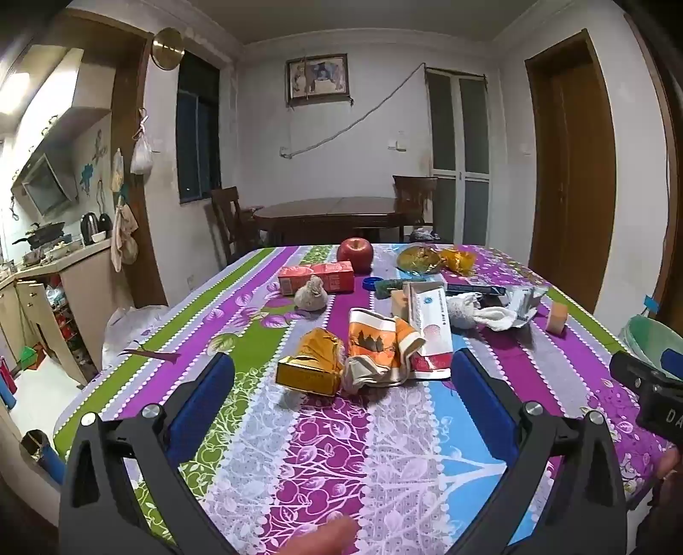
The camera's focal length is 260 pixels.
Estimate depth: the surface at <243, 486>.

Looks like 139 mm.

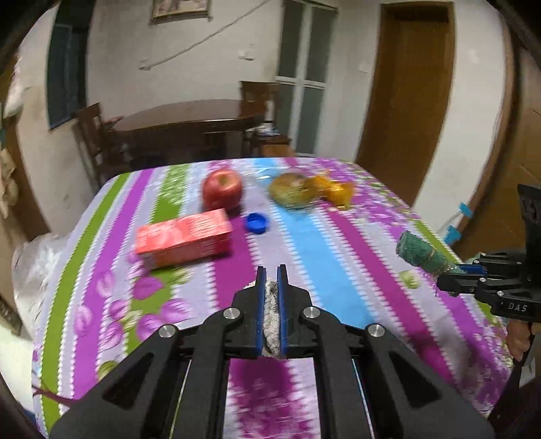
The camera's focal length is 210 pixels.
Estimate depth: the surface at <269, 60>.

Looks like 1686 mm.

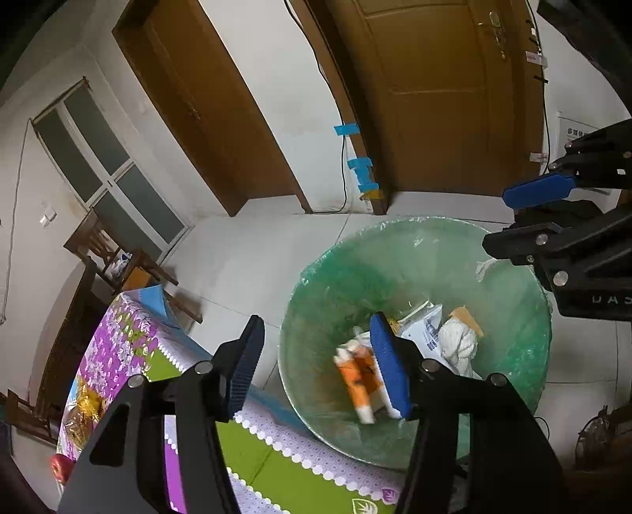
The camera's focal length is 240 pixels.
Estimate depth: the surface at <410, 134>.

Looks like 1094 mm.

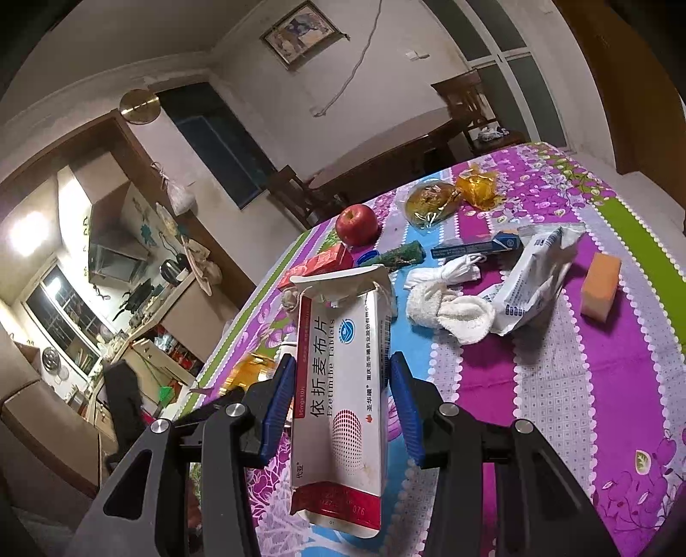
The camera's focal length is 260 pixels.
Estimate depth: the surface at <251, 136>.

Looks like 2167 mm.

